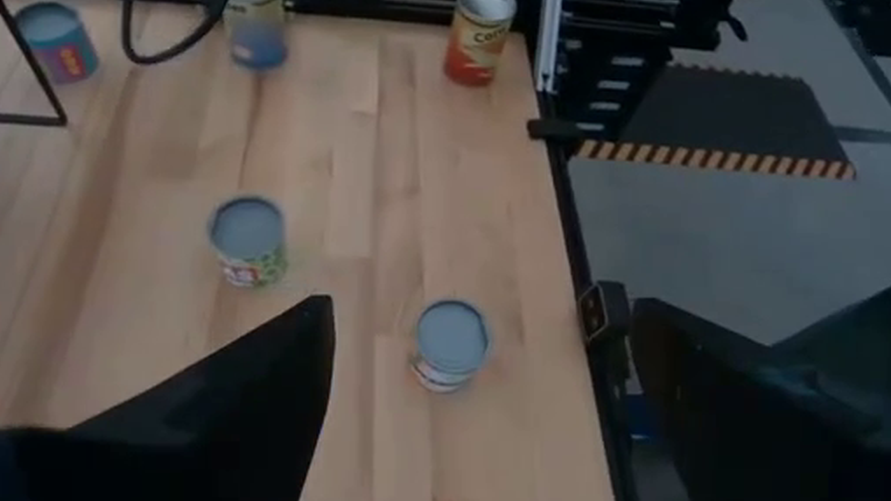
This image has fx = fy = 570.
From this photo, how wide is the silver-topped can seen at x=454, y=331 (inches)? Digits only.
2.3

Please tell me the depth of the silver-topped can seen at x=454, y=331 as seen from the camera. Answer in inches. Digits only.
18.3

